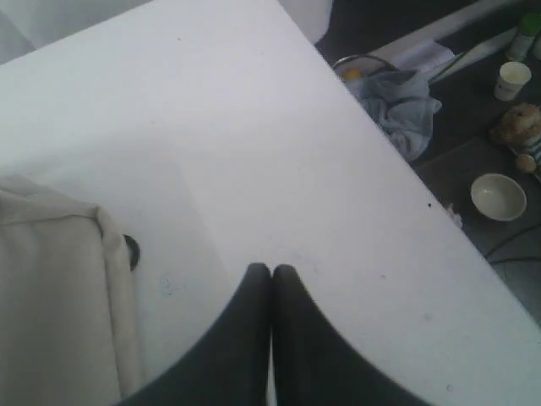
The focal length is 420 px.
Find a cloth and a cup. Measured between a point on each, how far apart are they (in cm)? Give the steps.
Cloth: at (402, 101), depth ≈ 102.9 cm
Cup: at (513, 81), depth ≈ 106.3 cm
Gap in the image plane ≈ 29.4 cm
Depth gap = 106.3 - 102.9 = 3.4 cm
Total distance = √(gap in the image plane² + depth gap²) = √(29.4² + 3.4²) = 29.6 cm
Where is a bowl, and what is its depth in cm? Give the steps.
Location: (498, 195)
Opposite edges: (482, 213), (514, 181)
Span in the image = √((514 - 482)² + (213 - 181)²) = 45 px
Actual span ≈ 10.9 cm
Distance = focal length · actual span / span in the image = 420 · 10.9 / 45 = 101.7 cm
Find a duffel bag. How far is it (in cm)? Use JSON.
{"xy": [51, 297], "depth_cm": 27.3}
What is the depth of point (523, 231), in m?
1.016
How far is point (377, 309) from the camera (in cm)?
27.3
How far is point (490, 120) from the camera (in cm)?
111.5
